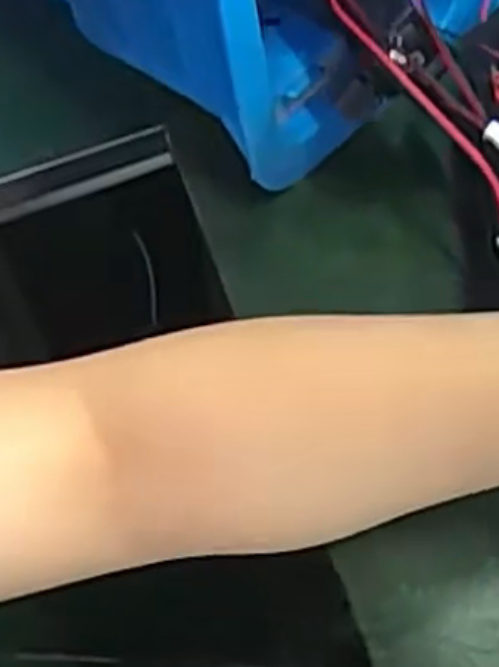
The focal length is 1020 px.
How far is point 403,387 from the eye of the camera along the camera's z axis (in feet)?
0.895

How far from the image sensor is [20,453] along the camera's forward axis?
29.0cm

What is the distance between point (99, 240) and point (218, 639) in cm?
52.4

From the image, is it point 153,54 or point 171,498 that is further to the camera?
point 153,54

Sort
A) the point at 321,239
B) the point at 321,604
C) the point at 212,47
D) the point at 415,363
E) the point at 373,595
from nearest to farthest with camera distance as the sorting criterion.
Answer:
the point at 415,363, the point at 373,595, the point at 212,47, the point at 321,239, the point at 321,604

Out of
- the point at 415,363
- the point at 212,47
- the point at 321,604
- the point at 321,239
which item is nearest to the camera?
the point at 415,363

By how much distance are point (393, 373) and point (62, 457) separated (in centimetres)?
9.5

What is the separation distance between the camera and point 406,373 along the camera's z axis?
27.4 centimetres

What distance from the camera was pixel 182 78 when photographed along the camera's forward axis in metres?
0.383

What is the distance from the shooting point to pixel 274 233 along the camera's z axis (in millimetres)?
386

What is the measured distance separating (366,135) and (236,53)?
7.9 centimetres

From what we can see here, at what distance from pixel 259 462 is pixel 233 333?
4.3cm

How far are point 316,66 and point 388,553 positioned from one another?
0.621ft

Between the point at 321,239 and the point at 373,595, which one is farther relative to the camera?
the point at 321,239

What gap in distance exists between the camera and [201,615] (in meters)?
1.030

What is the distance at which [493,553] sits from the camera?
0.303 m

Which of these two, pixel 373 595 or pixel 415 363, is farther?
pixel 373 595

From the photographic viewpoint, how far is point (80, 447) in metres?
0.294

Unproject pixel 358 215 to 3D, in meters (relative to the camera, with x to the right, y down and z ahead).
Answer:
(0.042, -0.046, 0.387)

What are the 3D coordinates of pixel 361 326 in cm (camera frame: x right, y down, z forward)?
(3.2, -0.2, 29.1)

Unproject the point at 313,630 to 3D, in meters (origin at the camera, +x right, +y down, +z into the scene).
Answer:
(0.064, 0.286, 1.009)

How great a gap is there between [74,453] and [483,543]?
12.3 centimetres

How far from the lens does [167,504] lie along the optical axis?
0.290 m
